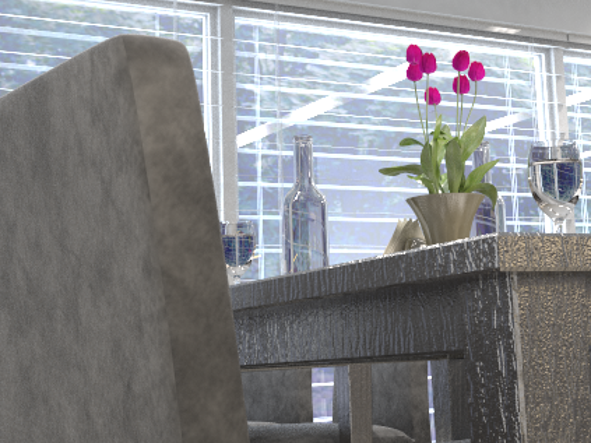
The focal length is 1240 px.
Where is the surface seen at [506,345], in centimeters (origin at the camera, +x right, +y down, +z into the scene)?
(11, 7, 66)

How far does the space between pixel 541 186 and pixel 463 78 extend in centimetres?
24

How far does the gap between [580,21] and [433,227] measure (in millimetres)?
4814

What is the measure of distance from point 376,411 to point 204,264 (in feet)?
6.46

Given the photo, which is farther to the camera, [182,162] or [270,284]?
[270,284]

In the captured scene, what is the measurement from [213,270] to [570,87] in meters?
5.54

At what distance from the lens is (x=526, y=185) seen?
579 cm

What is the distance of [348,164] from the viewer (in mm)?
5368

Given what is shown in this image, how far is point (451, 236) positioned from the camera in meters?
1.31

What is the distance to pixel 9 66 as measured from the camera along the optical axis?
4.76 m

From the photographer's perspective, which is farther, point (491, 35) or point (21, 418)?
point (491, 35)

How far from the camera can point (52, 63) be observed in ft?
15.9

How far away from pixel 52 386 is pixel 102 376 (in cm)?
8

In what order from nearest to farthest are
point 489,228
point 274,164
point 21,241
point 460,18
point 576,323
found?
point 576,323 → point 21,241 → point 489,228 → point 274,164 → point 460,18

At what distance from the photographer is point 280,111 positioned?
5249 mm

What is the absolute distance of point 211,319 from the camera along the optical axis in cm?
68

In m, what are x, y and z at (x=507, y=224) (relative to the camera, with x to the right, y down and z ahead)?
(0.99, 0.02, 5.72)

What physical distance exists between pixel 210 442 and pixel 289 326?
0.27 metres

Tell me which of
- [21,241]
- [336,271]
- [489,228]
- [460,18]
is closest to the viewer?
[336,271]

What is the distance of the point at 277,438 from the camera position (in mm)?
2362

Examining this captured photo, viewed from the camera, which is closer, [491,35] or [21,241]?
[21,241]

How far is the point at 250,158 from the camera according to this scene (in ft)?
16.9

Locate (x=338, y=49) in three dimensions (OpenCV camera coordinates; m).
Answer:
(0.19, -0.75, 5.41)
